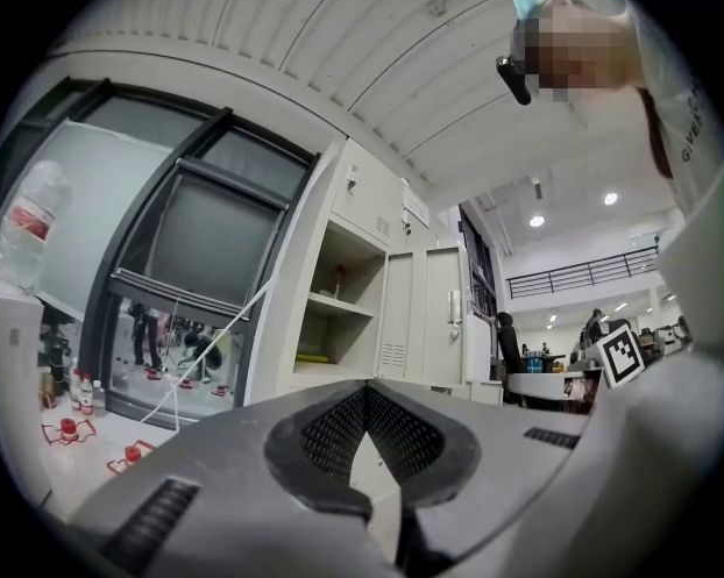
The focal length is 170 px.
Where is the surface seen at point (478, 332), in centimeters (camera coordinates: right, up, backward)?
(75.0, -27.8, -98.8)

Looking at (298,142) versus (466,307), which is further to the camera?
(298,142)

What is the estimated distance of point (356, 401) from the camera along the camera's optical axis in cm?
9.4

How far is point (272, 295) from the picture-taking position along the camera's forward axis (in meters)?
0.71

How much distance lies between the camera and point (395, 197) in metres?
0.75

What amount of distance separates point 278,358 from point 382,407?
0.36m

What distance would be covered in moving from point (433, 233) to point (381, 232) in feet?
1.49

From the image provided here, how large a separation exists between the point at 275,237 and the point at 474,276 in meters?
4.24

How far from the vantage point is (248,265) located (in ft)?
3.56

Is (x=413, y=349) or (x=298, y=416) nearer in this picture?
(x=298, y=416)

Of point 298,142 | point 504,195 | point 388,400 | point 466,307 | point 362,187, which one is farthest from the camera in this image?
point 504,195

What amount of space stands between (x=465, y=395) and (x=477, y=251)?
5.02 meters

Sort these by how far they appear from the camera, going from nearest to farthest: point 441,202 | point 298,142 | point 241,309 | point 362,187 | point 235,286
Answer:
point 362,187, point 241,309, point 235,286, point 298,142, point 441,202

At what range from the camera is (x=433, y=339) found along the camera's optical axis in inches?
18.37

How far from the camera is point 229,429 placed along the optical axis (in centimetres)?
4.6

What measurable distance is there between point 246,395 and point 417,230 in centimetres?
123.5

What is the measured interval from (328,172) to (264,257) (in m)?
0.66

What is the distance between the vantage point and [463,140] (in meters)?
1.27

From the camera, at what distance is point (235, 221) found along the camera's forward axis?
1035 millimetres

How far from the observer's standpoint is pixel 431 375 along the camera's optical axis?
1.422ft

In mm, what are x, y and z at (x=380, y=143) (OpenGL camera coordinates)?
(176, 1473, -1471)

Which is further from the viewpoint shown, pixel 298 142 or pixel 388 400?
pixel 298 142

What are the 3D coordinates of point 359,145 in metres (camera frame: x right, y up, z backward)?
(-0.016, 0.652, -0.669)
